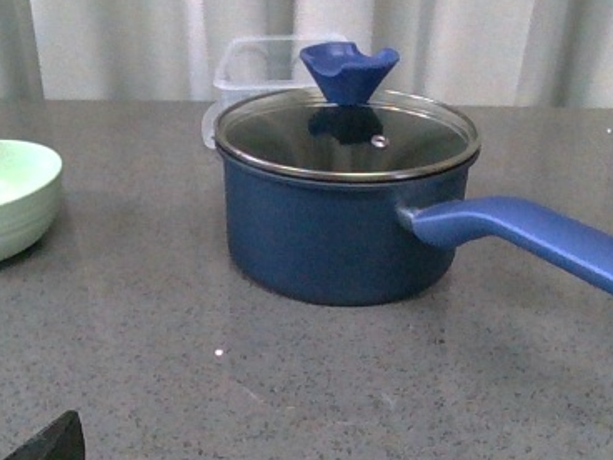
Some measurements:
<question>Which one's further back, the point at (x=265, y=154) or the point at (x=95, y=414)?</question>
<answer>The point at (x=265, y=154) lies farther out.</answer>
<question>Could you figure out which of the point at (x=415, y=272) and the point at (x=597, y=387) is farther away?</question>
<answer>The point at (x=415, y=272) is more distant.</answer>
<question>How much distance separates the camera from the point at (x=427, y=334)? Answer in millimetres.</question>
<answer>The point at (x=427, y=334) sits about 387 mm away.</answer>
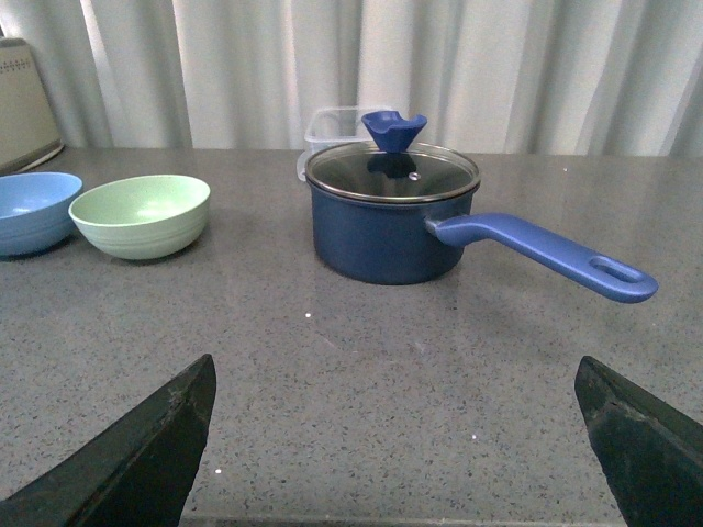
<question>Which one's further back, the point at (x=406, y=426) or the point at (x=135, y=234)?</question>
<answer>The point at (x=135, y=234) lies farther out.</answer>
<question>Could you figure out which of the point at (x=285, y=382) and the point at (x=446, y=44) is farther away?</question>
<answer>The point at (x=446, y=44) is more distant.</answer>
<question>How much distance separates the camera from the point at (x=81, y=436)? Answer in millimetres.</question>
<answer>The point at (x=81, y=436) sits about 268 mm away.</answer>
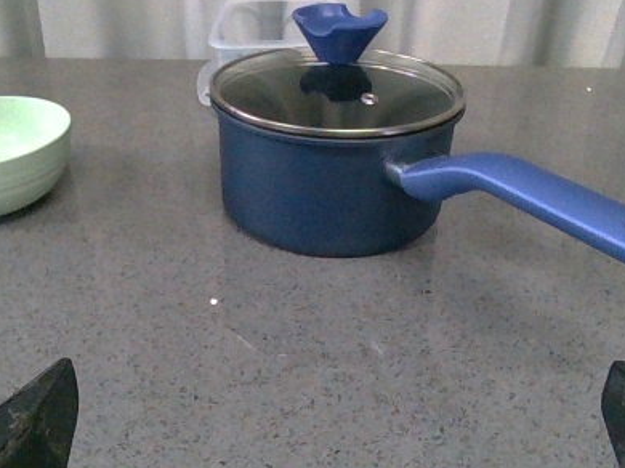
<question>Which one's further back, the point at (x=221, y=48) or the point at (x=48, y=202)?</question>
<answer>The point at (x=221, y=48) lies farther out.</answer>
<question>Could you figure out which of the point at (x=431, y=444) and the point at (x=12, y=165) is farther away?</question>
<answer>The point at (x=12, y=165) is more distant.</answer>
<question>How much distance separates the camera from the point at (x=196, y=454)? Answer in millimetres.</question>
<answer>The point at (x=196, y=454) sits about 277 mm away.</answer>
